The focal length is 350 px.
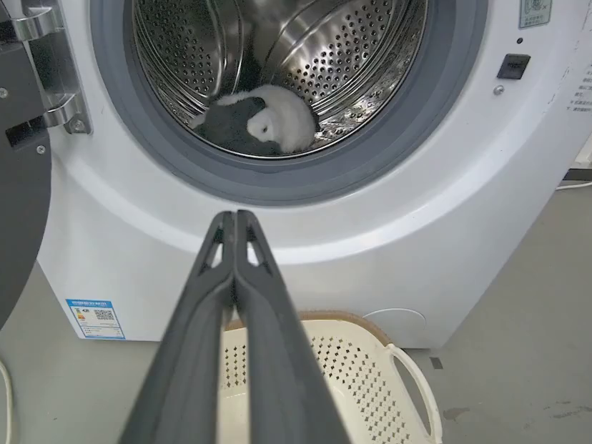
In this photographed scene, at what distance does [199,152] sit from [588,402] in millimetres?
747

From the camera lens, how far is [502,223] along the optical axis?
0.444 m

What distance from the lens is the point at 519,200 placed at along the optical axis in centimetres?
42.4

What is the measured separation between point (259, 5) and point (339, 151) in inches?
15.09

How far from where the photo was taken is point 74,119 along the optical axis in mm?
331

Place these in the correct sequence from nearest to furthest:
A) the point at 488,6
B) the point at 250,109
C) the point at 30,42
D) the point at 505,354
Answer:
the point at 30,42 < the point at 488,6 < the point at 250,109 < the point at 505,354

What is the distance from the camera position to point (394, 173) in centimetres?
41.0

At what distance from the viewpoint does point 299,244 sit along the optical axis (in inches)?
17.92

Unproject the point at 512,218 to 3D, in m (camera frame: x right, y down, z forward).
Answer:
(0.248, -0.004, 0.441)

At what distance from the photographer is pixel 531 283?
31.88 inches

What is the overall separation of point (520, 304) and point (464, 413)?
0.294 meters

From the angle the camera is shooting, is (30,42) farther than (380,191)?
No

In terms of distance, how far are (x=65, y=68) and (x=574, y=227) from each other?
113.2 cm

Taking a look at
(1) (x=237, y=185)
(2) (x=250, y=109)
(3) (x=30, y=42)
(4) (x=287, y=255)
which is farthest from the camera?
(2) (x=250, y=109)

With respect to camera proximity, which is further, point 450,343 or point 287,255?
point 450,343

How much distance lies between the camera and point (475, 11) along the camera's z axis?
31.1 cm

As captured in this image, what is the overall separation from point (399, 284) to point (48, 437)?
541mm

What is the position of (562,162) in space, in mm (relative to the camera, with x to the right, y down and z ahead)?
(273, -61, 396)

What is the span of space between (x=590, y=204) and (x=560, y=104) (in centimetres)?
87.7

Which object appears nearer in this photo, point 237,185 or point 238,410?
point 237,185

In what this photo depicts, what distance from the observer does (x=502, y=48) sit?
0.338 meters

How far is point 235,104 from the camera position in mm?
524

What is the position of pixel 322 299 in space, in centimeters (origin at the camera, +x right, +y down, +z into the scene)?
(3.6, 11.0, 50.7)
